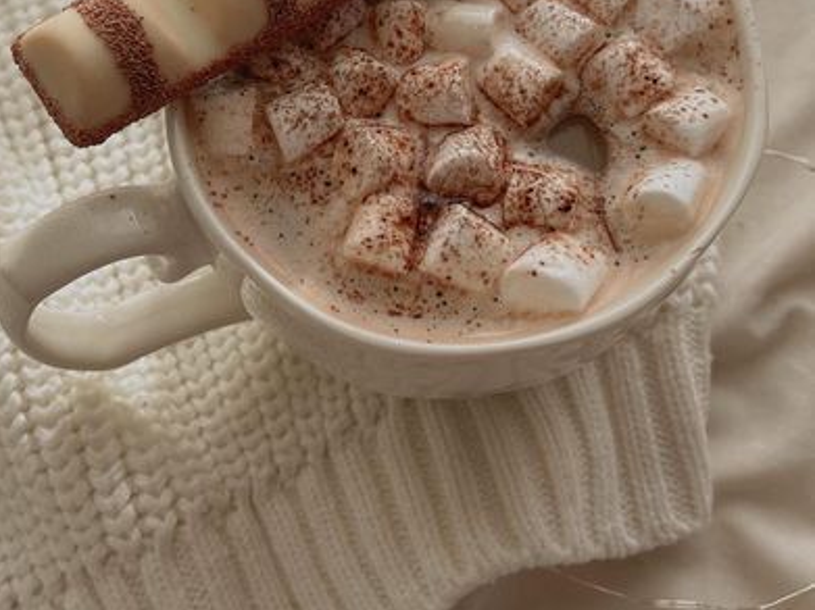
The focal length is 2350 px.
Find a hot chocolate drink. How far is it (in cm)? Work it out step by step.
Position in the image: (488, 125)
Edge pixels: (242, 242), (730, 9)
Size in pixels = sqrt((730 - 242)**2 + (242 - 9)**2) = 541 px
Actual size ~ 10.3 cm
Distance from the camera = focal length * actual size / size in pixels = 2350 * 10.3 / 541 = 44.7 cm
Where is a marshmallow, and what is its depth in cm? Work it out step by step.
Position in the image: (553, 277)
Edge pixels: (501, 296), (607, 259)
Size in pixels = sqrt((607 - 501)**2 + (296 - 259)**2) = 112 px
Actual size ~ 2.1 cm
Distance from the camera = focal length * actual size / size in pixels = 2350 * 2.1 / 112 = 44.1 cm
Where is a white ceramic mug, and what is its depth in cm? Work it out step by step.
Position in the image: (261, 296)
Edge pixels: (5, 327), (755, 165)
Size in pixels = sqrt((755 - 5)**2 + (327 - 165)**2) = 767 px
Actual size ~ 14.5 cm
Distance from the camera = focal length * actual size / size in pixels = 2350 * 14.5 / 767 = 44.4 cm
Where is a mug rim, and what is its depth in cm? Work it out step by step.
Position in the image: (613, 307)
Edge pixels: (263, 286), (759, 61)
Size in pixels = sqrt((759 - 263)**2 + (286 - 61)**2) = 545 px
Actual size ~ 10.2 cm
Distance from the camera = focal length * actual size / size in pixels = 2350 * 10.2 / 545 = 44.0 cm
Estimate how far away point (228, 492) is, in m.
0.503
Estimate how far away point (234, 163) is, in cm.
44.8
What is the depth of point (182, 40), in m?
0.442
